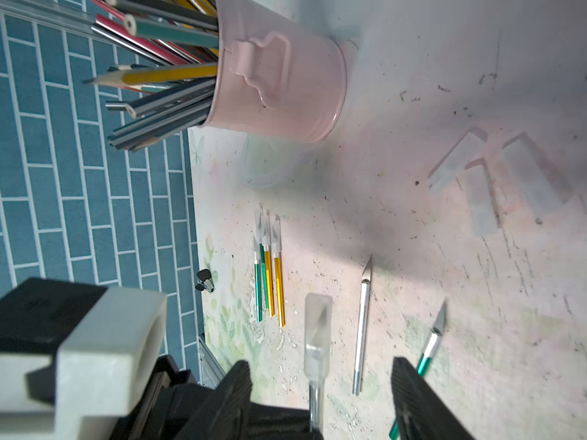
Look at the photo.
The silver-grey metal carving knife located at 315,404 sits 12.2 centimeters from the camera.
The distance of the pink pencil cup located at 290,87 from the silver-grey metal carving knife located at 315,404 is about 19.7 centimeters.
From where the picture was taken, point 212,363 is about 68.0 centimeters away.
